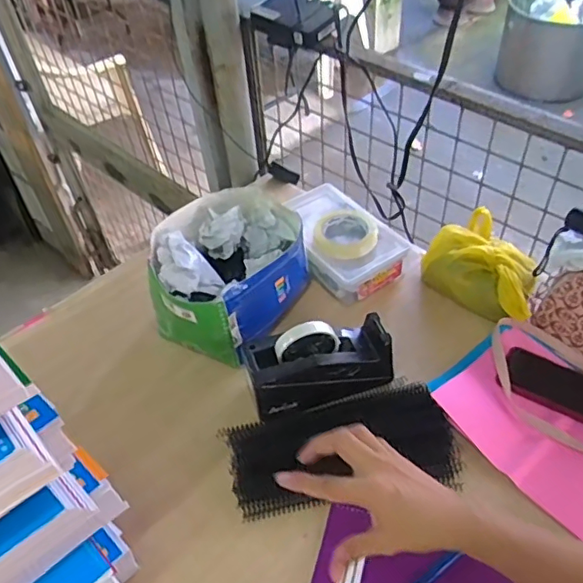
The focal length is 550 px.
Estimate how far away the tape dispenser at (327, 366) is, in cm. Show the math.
Edges: (250, 380), (392, 343)
Real size ≈ 20.0 cm
Size in the image = √((392 − 250)² + (380 − 343)²) = 147 px
Distance = focal length × real size / size in the image = 550 × 20.0 / 147 = 74.8 cm
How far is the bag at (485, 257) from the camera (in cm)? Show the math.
Edges: (425, 252), (530, 314)
Real size ≈ 19.5 cm
Size in the image = √((530 − 425)² + (314 − 252)²) = 122 px
Distance = focal length × real size / size in the image = 550 × 19.5 / 122 = 87.9 cm
